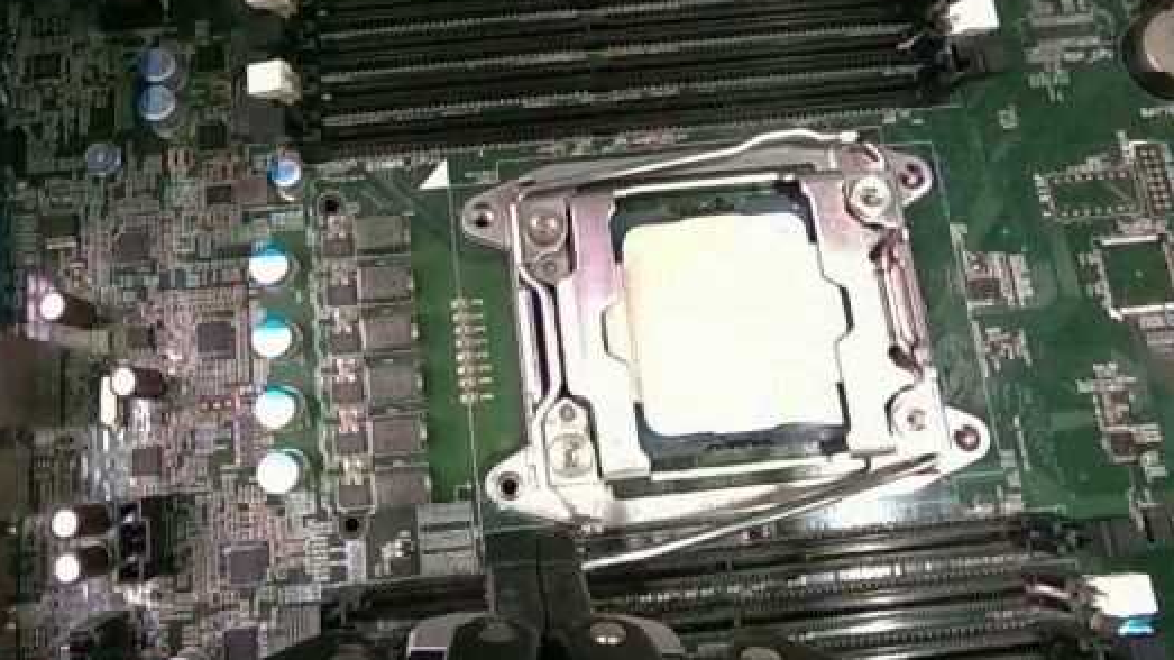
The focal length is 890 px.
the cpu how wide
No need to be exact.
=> about 5 cm
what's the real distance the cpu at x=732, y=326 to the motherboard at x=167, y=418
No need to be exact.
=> about 12 cm
